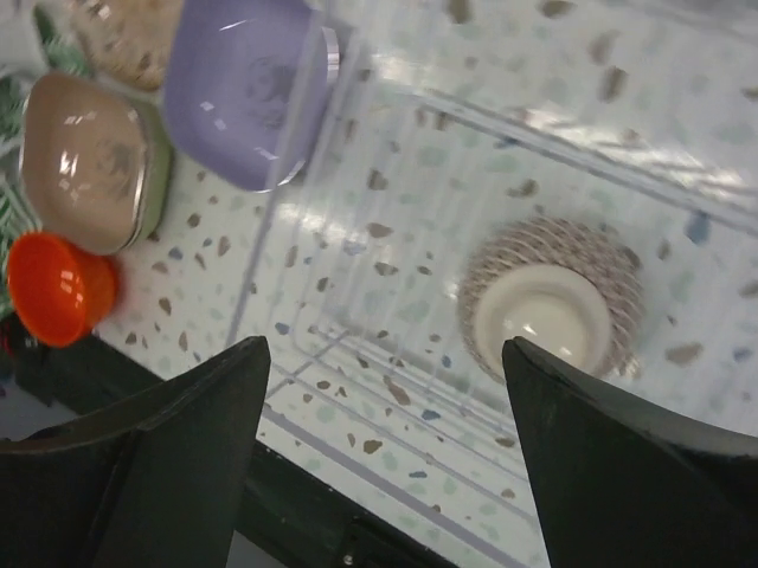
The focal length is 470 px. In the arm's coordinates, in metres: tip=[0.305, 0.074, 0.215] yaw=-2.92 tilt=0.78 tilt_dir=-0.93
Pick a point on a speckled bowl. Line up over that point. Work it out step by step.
Speckled bowl: at (551, 308)
Spot straight below the gripper: (474, 282)
Gap right in the picture ≈ 0.044 m
Gap up in the picture ≈ -0.008 m
Picture right, in the arm's axes = (cos(yaw), sin(yaw)) = (cos(-2.92), sin(-2.92)) = (-0.976, -0.220)
Picture up, in the arm's axes = (-sin(yaw), cos(yaw)) = (0.220, -0.976)
Move = gap right × picture right + gap up × picture up = 0.044 × (-0.976, -0.220) + (-0.008) × (0.220, -0.976) = (-0.045, -0.002) m
Goal = tip + move = (0.305, 0.074) + (-0.045, -0.002) = (0.260, 0.072) m
Length of the move = √((-0.045)² + (-0.002)²) = 0.045 m
Lined up before the move (within 0.02 m)? 0.045 ≥ 0.02, so no
